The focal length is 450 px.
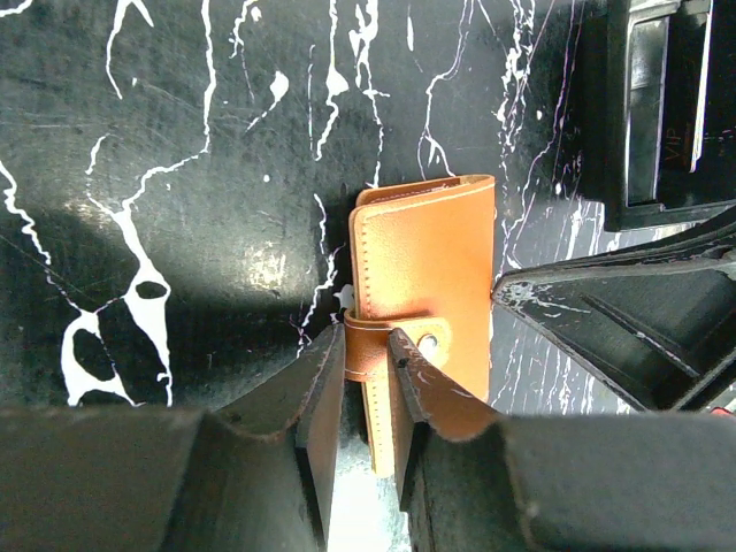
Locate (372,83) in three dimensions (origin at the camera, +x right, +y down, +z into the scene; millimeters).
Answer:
(1, -66, 149)

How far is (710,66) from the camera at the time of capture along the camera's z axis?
245 mm

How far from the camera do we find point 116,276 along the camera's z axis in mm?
106

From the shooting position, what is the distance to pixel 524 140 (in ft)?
0.731

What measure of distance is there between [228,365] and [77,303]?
4.3 centimetres

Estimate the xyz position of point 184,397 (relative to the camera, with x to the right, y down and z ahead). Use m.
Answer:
(-0.051, 0.032, 0.123)

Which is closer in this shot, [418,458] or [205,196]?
[418,458]

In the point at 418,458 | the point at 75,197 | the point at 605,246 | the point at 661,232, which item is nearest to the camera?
the point at 418,458

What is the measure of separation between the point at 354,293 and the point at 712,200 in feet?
0.754

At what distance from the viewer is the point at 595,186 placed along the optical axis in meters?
0.269

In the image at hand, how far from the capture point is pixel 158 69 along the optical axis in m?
0.104

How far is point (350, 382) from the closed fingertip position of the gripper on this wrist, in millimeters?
27

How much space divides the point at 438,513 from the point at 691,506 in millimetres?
37

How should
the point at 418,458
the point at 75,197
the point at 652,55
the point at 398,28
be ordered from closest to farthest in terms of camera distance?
the point at 418,458 → the point at 75,197 → the point at 398,28 → the point at 652,55

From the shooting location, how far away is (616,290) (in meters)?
0.168

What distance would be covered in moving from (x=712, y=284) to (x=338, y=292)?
0.130 metres

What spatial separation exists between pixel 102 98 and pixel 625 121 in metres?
0.231

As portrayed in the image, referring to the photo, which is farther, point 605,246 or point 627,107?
point 605,246

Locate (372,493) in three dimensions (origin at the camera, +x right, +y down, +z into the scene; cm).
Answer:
(0.1, 9.0, 18.9)

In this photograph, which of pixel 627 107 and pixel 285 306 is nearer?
pixel 285 306

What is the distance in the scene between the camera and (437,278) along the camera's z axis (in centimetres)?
16.5

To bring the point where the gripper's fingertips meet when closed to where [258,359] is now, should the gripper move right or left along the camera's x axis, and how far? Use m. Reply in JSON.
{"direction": "left", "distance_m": 0.032}

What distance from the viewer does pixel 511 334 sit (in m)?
0.251

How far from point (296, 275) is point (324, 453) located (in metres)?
0.061

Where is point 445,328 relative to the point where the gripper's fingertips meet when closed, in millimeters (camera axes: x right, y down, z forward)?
(30, -2, 16)

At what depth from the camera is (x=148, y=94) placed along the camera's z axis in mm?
103

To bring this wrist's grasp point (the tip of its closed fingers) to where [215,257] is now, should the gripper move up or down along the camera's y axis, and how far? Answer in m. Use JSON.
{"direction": "up", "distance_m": 0.026}
